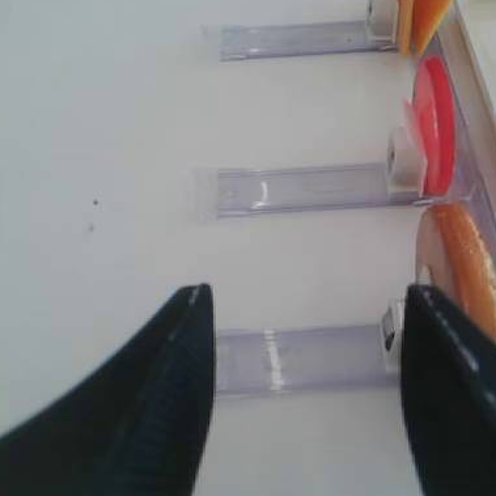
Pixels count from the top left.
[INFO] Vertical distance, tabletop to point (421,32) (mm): 29
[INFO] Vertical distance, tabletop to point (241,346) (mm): 0
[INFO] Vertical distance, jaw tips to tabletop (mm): 215
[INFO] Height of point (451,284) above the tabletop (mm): 85
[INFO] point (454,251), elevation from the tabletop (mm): 94
